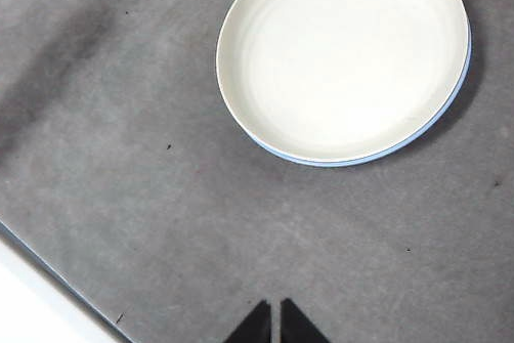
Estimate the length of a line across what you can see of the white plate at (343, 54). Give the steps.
Actual span ≈ 20.2 cm
Edge pixels: (216, 62), (467, 62)
Apparent span = 467 - 216 = 251 px
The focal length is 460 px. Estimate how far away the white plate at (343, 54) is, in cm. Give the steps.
Distance = focal length · actual span / apparent span = 460 · 20.2 / 251 = 37.0 cm
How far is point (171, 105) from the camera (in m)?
0.444
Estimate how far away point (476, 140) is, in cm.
35.0
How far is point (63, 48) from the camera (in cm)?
51.2
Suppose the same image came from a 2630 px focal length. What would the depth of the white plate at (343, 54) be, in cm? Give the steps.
Distance = focal length · actual span / apparent span = 2630 · 20.2 / 251 = 211.7 cm
